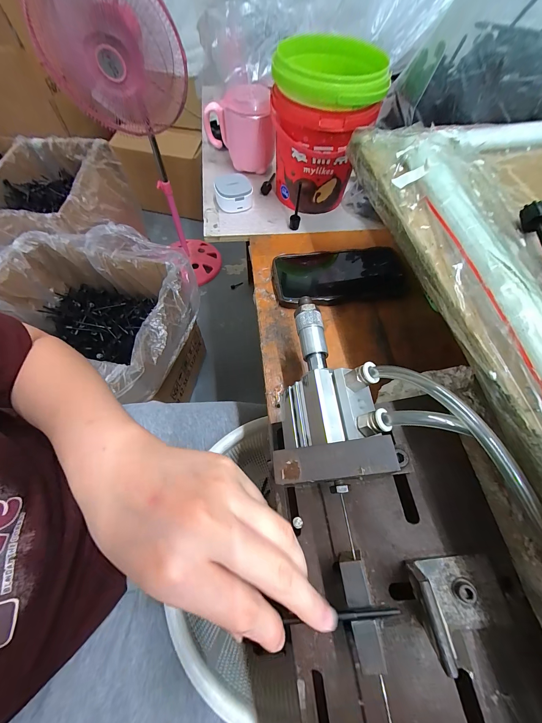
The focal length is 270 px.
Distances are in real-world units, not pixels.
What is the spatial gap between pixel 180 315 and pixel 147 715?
62.7 centimetres

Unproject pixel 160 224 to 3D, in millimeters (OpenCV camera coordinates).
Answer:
(-591, -733, 1456)

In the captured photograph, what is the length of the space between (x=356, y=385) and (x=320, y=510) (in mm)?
103

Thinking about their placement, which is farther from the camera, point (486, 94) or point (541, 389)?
point (486, 94)

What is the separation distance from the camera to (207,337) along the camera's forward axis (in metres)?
1.178

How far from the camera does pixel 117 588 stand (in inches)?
12.41

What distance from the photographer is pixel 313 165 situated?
13.95 inches

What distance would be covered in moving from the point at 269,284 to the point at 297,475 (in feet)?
0.830

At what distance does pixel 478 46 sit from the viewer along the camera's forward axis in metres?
0.317

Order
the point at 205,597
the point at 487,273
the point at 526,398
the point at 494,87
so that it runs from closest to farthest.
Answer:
the point at 205,597 → the point at 526,398 → the point at 487,273 → the point at 494,87

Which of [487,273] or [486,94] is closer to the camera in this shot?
[487,273]

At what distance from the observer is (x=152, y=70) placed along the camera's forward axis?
1.024 metres

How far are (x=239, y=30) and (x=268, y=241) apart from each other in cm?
36.7

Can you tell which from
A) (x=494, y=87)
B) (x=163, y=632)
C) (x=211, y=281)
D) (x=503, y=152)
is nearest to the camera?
(x=503, y=152)

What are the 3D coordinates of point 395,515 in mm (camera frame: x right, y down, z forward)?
(90, 111, 195)

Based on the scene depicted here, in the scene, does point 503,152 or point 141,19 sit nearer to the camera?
point 503,152

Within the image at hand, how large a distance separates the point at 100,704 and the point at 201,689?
103 mm

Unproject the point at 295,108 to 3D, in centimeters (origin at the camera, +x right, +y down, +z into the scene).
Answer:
(2.8, -29.0, 31.1)

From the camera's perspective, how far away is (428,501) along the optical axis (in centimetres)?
19.4

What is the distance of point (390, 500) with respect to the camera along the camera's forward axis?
199 mm

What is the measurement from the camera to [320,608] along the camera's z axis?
0.466ft

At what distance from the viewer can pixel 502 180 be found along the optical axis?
230 millimetres
